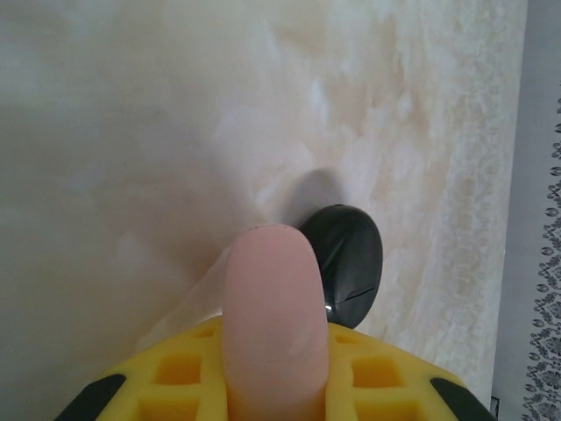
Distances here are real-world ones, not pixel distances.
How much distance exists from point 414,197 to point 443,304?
12.8cm

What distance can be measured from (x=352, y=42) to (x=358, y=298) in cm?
10.5

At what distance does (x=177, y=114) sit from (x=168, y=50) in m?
0.01

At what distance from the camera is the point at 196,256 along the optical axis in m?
0.10

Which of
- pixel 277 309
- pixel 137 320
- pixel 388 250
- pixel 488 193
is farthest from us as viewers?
pixel 488 193

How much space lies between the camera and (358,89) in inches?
5.95

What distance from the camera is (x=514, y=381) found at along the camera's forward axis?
0.57 m

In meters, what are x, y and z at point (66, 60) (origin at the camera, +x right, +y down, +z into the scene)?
(-0.042, -0.031, 0.069)

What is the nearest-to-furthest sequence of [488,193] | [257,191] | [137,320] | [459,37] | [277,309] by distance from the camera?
[277,309] < [137,320] < [257,191] < [459,37] < [488,193]

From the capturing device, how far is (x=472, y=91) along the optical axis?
0.28m

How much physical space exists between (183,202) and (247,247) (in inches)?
1.28

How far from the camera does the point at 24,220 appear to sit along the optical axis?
0.07 m

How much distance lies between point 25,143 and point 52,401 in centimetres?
5.5

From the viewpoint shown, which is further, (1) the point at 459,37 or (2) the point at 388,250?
(1) the point at 459,37

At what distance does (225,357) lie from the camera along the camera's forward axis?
0.200 feet

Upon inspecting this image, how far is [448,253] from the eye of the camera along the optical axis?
280 mm

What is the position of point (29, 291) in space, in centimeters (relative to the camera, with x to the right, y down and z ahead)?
(-4.9, 1.6, 6.8)

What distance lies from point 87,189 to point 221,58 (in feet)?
0.17

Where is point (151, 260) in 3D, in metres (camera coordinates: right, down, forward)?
(-0.031, 0.012, 0.087)

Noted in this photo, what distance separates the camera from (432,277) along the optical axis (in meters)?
0.26

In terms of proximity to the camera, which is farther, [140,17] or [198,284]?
[198,284]

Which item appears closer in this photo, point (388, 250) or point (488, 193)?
point (388, 250)

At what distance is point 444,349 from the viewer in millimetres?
305
